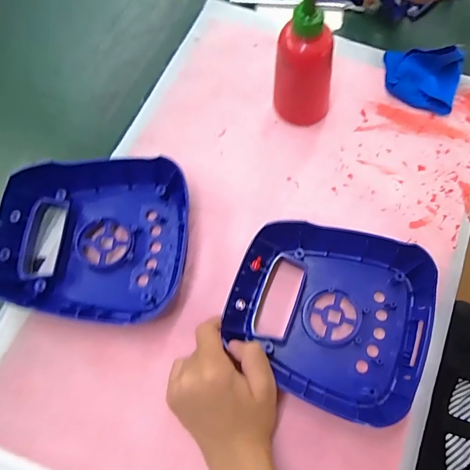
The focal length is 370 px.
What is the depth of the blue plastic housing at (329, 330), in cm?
35.1
